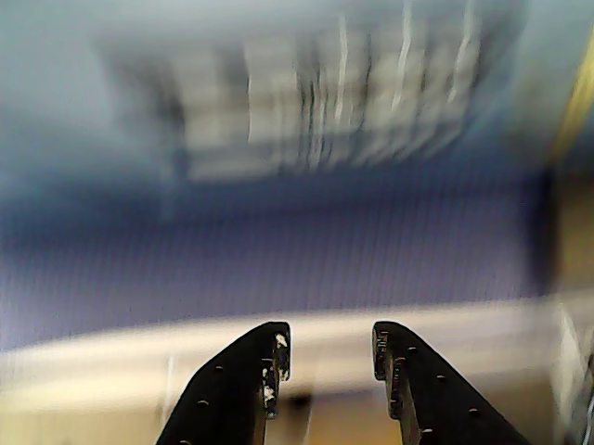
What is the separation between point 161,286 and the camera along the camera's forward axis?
1.300ft

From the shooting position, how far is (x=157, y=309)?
1.297 ft

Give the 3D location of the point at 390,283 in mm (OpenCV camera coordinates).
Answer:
(47, 41, 395)

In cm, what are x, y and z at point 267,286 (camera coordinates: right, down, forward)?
(-3.3, 4.4, 39.6)

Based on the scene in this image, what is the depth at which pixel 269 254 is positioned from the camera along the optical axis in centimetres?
39.8

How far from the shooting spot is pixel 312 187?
382 mm

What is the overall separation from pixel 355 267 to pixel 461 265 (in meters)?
0.069

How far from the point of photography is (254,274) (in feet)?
1.302

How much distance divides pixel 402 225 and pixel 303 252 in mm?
67

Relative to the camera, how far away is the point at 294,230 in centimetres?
39.9

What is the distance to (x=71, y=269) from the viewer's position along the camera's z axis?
1.302 ft

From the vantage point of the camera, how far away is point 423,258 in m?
0.396

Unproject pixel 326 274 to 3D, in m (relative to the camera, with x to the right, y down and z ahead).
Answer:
(0.005, 0.036, 0.396)

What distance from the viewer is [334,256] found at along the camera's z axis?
397 millimetres

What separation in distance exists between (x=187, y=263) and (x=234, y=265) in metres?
0.031
